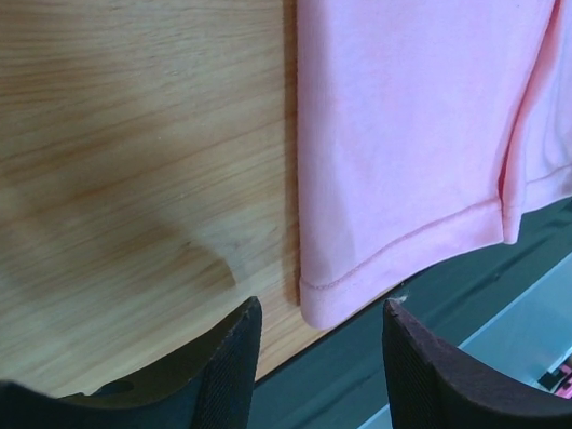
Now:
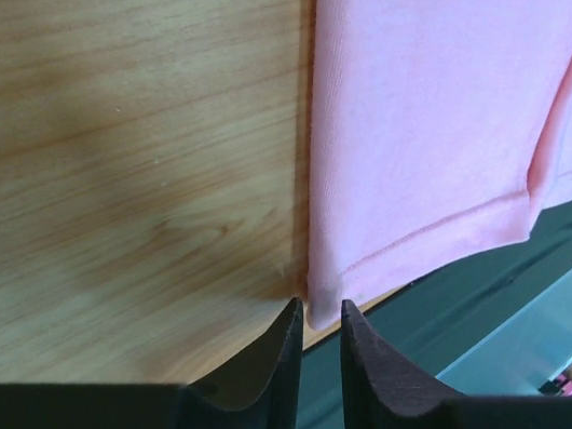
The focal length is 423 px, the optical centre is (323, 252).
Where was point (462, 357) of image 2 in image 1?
hidden
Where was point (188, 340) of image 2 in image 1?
hidden
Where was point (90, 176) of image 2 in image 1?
[133, 210]
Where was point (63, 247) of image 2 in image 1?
[111, 266]
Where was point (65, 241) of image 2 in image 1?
[113, 261]
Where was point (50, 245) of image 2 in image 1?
[102, 265]
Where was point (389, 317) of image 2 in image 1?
[383, 314]
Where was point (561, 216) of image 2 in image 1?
[542, 217]
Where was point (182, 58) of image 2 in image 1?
[202, 116]
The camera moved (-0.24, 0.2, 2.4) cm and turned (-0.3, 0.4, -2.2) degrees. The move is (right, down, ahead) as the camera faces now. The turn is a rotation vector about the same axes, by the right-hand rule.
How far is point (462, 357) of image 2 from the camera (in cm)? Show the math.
In image 1: hidden, so can't triangulate
Depth by eye ≈ 31.4 cm
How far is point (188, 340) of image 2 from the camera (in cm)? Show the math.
In image 1: hidden, so can't triangulate
Depth by eye ≈ 13.3 cm
